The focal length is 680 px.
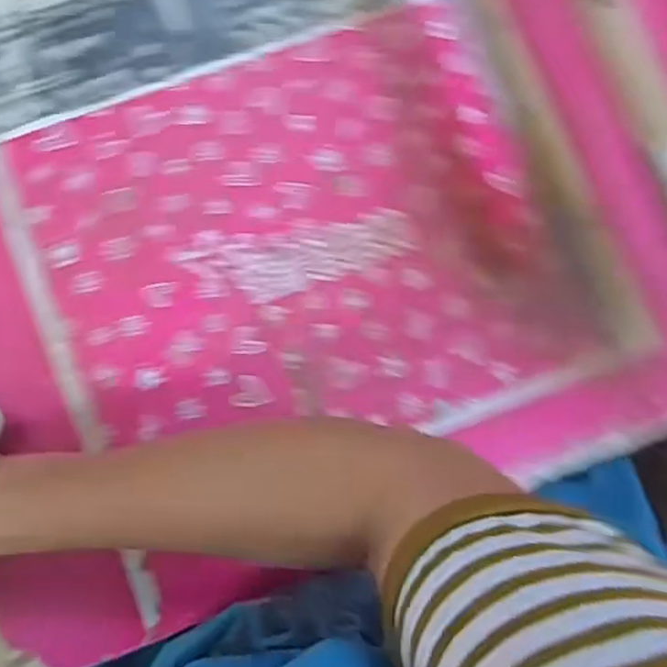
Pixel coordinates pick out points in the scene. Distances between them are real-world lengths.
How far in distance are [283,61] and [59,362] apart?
0.270 meters

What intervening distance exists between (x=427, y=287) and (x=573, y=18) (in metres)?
0.234

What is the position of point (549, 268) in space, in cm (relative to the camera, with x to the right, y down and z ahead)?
(14.1, -4.8, 52.2)

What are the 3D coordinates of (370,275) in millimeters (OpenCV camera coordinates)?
(19, -42, 491)

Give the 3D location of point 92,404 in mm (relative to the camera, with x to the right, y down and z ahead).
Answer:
(-163, 47, 429)

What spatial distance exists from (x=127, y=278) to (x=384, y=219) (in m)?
0.188

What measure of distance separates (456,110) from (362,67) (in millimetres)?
75

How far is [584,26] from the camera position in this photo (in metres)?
0.549

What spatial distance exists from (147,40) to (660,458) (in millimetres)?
919

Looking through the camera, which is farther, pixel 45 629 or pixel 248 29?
pixel 248 29

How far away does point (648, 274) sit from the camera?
1.783ft

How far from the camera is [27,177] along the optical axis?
1.419 feet

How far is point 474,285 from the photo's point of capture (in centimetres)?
51.2

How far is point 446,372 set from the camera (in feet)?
1.647

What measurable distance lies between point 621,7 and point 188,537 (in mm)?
485

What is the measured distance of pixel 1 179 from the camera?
42.7 centimetres

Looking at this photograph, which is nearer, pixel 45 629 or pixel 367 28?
pixel 45 629

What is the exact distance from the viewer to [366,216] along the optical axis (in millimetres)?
499

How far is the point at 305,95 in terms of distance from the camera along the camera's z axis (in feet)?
1.614

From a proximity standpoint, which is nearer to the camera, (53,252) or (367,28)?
(53,252)

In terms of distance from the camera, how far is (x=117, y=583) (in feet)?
1.502
